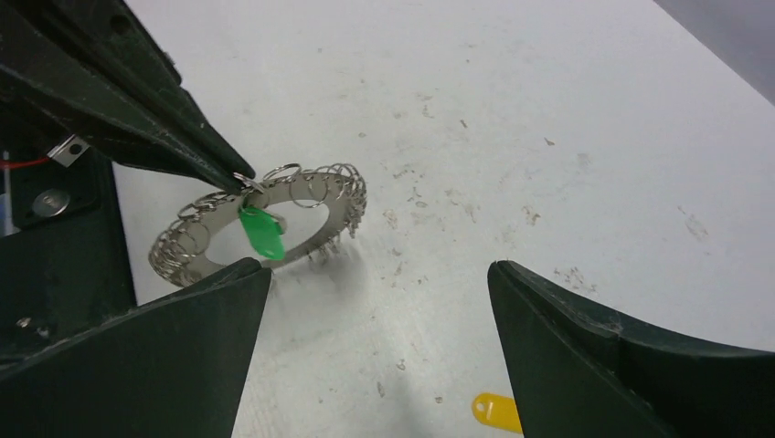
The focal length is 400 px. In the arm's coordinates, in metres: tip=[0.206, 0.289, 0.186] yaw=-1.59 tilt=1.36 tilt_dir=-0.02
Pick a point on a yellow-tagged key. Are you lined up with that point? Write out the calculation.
Yellow-tagged key: pixel (493, 408)
Spot straight below the gripper: (373, 352)
Gap right in the picture ≈ 0.092 m
Gap up in the picture ≈ -0.040 m
Picture right, in the arm's axes = (cos(yaw), sin(yaw)) = (cos(-1.59), sin(-1.59)) = (-0.019, -1.000)
Picture up, in the arm's axes = (-sin(yaw), cos(yaw)) = (1.000, -0.019)
Move = gap right × picture right + gap up × picture up = 0.092 × (-0.019, -1.000) + (-0.040) × (1.000, -0.019) = (-0.042, -0.091) m
Goal = tip + move = (0.206, 0.289) + (-0.042, -0.091) = (0.164, 0.198) m
Distance to move = √((-0.042)² + (-0.091)²) = 0.100 m
Lined up (within 0.02 m)? 0.100 ≥ 0.02, so no
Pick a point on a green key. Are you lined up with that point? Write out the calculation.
Green key: pixel (262, 228)
Spot straight below the gripper: (373, 352)
Gap right in the picture ≈ -0.063 m
Gap up in the picture ≈ 0.045 m
Picture right, in the arm's axes = (cos(yaw), sin(yaw)) = (cos(-1.59), sin(-1.59)) = (-0.019, -1.000)
Picture up, in the arm's axes = (-sin(yaw), cos(yaw)) = (1.000, -0.019)
Move = gap right × picture right + gap up × picture up = -0.063 × (-0.019, -1.000) + 0.045 × (1.000, -0.019) = (0.046, 0.062) m
Goal = tip + move = (0.206, 0.289) + (0.046, 0.062) = (0.252, 0.351) m
Distance to move = √(0.046² + 0.062²) = 0.077 m
Lined up (within 0.02 m)? 0.077 ≥ 0.02, so no
